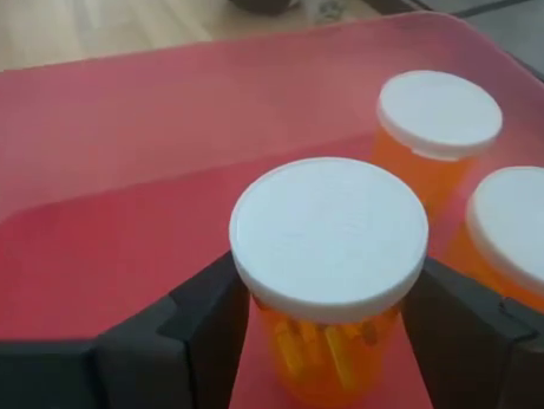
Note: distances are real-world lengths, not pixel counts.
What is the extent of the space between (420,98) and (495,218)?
0.057m

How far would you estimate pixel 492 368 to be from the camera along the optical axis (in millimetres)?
61

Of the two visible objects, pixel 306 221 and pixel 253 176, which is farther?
pixel 253 176

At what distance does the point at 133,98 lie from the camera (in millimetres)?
168

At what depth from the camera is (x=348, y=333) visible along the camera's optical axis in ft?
0.296

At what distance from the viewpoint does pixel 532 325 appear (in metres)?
0.062

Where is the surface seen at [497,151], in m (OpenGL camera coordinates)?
(0.106, 0.025, -0.174)

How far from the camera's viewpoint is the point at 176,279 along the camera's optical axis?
16.8 cm

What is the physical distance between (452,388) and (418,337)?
15 millimetres

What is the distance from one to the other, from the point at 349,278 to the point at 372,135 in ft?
0.519

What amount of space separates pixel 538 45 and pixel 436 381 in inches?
99.97

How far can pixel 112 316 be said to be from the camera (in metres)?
0.157

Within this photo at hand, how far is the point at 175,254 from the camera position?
17.6cm

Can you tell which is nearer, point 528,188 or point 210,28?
point 528,188

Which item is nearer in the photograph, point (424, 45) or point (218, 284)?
point (218, 284)

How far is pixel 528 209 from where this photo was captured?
11.0 centimetres

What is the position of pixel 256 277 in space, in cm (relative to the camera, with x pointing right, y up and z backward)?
(-0.3, -1.6, -8.4)
